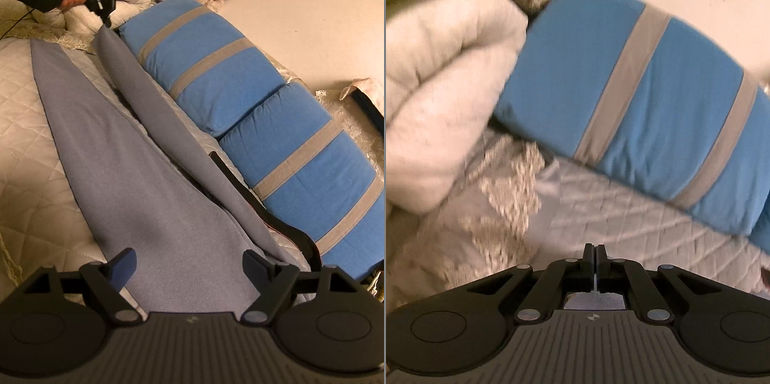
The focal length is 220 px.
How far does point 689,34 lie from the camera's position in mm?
280

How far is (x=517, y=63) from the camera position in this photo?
0.303 m

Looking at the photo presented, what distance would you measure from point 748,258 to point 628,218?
0.310 m

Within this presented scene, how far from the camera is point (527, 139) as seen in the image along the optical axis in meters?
0.383

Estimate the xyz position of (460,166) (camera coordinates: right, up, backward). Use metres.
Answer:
(-0.169, 0.037, -0.281)

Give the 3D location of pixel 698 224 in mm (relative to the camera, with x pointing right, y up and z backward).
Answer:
(252, -68, -404)

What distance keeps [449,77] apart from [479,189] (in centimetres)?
15.9

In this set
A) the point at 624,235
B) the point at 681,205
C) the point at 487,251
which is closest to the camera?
the point at 487,251

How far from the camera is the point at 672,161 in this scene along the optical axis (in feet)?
1.167

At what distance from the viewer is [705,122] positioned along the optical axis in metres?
0.323

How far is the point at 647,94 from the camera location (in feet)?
1.047

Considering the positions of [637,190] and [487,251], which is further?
[637,190]

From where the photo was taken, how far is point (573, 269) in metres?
0.096

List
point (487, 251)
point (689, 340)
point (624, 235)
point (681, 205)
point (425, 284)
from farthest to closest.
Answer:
point (681, 205), point (624, 235), point (487, 251), point (425, 284), point (689, 340)

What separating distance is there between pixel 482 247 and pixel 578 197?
0.183 m

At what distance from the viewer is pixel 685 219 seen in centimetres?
40.3

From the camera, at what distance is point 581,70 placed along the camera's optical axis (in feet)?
1.014

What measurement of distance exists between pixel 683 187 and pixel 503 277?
377 mm

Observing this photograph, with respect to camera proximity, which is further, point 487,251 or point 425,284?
point 487,251

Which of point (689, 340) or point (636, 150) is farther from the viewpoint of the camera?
point (636, 150)

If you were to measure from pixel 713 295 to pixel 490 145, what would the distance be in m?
0.403

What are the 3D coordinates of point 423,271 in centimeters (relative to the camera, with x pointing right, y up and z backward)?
(-16.9, -8.3, -17.9)

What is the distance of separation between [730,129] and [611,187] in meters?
0.260
